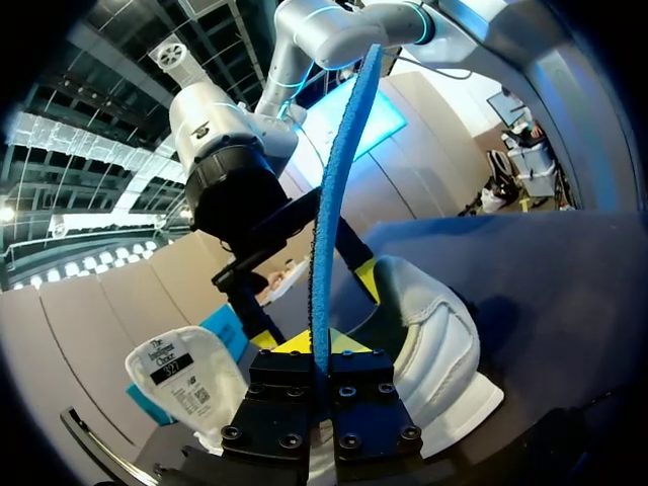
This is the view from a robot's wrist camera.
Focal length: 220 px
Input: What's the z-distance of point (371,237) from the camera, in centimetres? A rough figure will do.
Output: around 80 centimetres
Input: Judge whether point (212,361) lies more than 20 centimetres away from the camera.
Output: no
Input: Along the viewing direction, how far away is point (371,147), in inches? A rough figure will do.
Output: around 65 inches
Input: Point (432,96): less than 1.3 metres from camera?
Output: no
